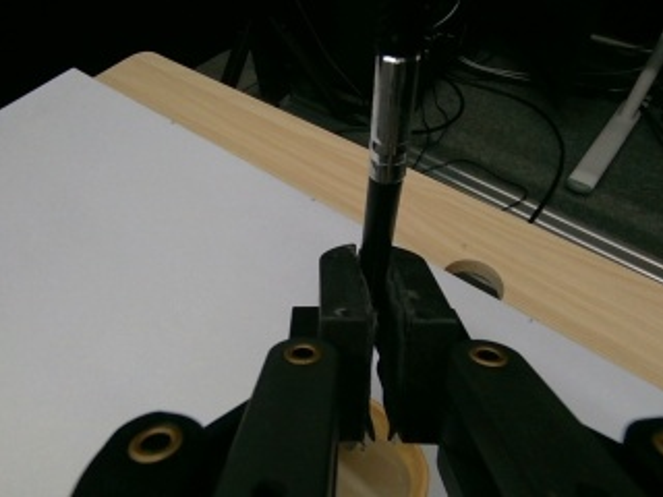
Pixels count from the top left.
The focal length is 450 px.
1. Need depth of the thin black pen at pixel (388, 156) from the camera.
Approximately 7.9 cm.
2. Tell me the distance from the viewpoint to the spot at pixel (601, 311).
Approximately 33.1 cm.
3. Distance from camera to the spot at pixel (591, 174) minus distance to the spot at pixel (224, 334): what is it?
Approximately 89.6 cm.
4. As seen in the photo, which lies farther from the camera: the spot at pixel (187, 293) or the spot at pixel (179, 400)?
The spot at pixel (187, 293).
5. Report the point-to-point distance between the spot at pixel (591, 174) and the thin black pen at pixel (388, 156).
Approximately 134.4 cm.
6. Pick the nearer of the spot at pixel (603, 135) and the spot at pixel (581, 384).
The spot at pixel (581, 384).
